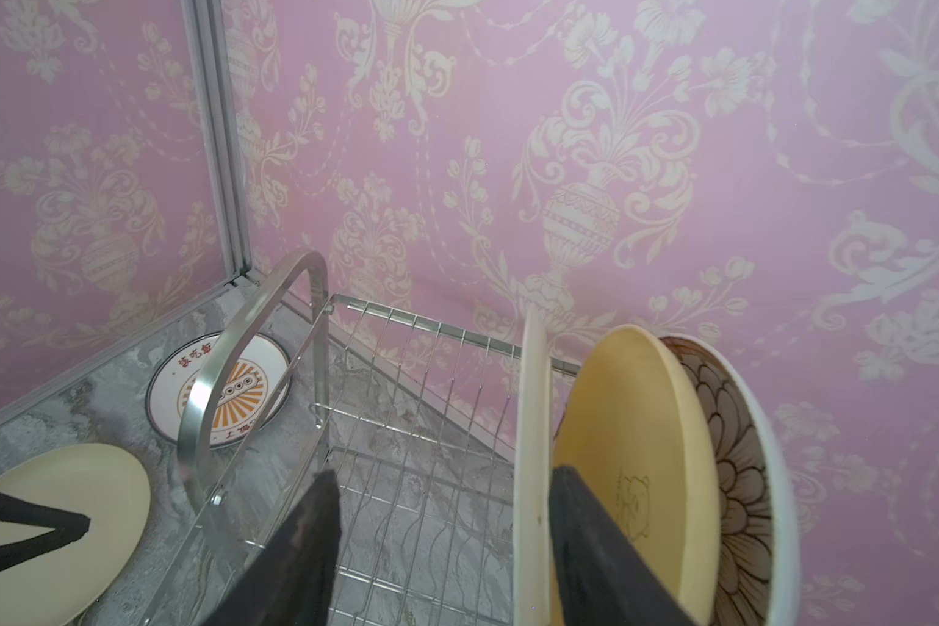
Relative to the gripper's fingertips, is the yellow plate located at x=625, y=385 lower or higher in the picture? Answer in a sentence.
In the picture, the yellow plate located at x=625, y=385 appears higher than the gripper's fingertips.

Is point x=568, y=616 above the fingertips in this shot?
No.

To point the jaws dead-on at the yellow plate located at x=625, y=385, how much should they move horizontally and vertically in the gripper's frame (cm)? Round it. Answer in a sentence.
It's 12 cm right and 10 cm down in the gripper's frame.

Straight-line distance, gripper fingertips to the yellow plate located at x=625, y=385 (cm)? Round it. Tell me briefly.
It's 22 cm.

